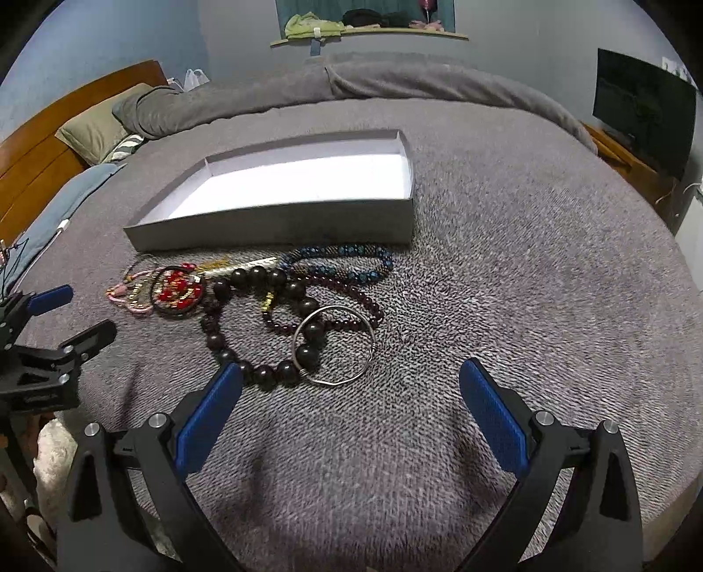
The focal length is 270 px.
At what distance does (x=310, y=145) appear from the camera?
319 mm

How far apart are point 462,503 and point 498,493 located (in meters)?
0.021

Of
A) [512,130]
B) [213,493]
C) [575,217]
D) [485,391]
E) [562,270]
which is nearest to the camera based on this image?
[485,391]

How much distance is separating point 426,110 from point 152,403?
0.673 m

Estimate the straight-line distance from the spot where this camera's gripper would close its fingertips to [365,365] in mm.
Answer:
25

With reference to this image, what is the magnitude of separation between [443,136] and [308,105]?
1.572 ft

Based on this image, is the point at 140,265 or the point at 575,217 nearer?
the point at 575,217

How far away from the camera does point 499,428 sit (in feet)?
0.234

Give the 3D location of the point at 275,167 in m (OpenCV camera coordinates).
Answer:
(-0.098, -0.162, 0.330)

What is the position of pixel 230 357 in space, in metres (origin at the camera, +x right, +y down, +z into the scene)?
(-0.074, 0.043, 0.157)

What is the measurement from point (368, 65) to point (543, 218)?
29.37 inches

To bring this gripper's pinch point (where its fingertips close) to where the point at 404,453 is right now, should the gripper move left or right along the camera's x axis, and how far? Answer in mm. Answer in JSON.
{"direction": "right", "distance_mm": 29}

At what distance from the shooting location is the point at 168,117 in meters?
0.794

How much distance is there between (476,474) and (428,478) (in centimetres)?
2.7

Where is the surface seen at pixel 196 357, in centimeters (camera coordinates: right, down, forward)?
(-10.6, 4.8, 16.3)

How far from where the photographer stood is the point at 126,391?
0.150 m

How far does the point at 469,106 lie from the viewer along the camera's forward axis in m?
0.524

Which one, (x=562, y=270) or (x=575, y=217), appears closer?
(x=562, y=270)

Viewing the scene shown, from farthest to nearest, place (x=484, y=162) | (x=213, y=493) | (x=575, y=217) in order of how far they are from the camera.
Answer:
(x=484, y=162) → (x=575, y=217) → (x=213, y=493)

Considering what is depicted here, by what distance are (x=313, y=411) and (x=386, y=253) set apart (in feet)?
0.376

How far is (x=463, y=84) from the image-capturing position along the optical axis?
1.782 feet

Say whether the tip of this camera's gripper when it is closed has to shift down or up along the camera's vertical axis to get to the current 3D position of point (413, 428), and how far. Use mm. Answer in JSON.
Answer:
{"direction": "down", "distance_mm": 38}

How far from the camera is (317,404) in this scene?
0.143 meters

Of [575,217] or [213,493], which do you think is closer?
[213,493]

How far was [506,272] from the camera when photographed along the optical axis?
168 mm

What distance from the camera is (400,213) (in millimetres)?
173

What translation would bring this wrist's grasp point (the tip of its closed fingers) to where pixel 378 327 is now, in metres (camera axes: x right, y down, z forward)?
(0.018, -0.013, 0.034)
